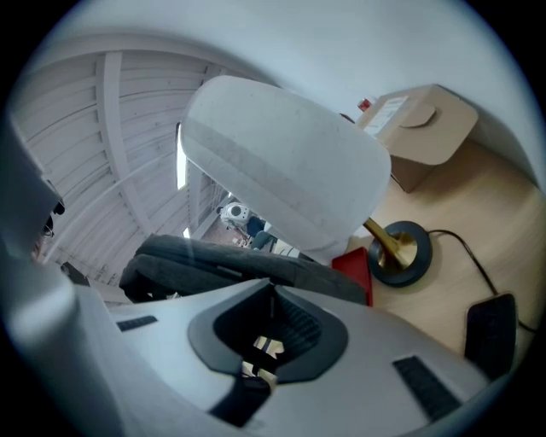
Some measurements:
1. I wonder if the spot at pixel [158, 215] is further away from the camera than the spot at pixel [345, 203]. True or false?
true
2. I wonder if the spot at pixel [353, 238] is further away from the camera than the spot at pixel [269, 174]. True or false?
true
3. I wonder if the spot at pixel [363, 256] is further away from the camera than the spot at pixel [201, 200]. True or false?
false
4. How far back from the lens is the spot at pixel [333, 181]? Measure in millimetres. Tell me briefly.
Close to 78 millimeters.
